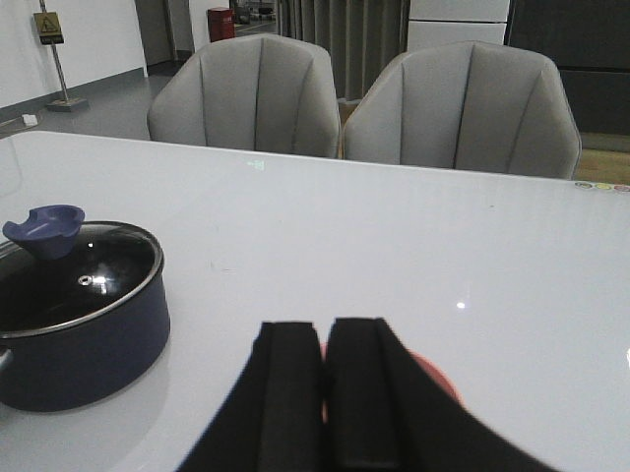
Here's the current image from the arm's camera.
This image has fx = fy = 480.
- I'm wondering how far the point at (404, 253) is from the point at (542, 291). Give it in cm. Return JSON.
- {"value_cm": 15.6}
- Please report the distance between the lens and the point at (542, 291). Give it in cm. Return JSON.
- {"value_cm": 51.2}
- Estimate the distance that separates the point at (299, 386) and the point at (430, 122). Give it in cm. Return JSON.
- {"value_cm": 100.5}
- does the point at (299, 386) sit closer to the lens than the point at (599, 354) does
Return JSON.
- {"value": true}
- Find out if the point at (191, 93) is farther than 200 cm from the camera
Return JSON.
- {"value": false}
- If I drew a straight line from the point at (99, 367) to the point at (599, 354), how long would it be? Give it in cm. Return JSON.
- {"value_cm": 42.2}
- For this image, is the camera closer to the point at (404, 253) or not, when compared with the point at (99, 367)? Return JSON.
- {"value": false}
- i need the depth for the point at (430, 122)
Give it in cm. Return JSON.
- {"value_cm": 103.1}
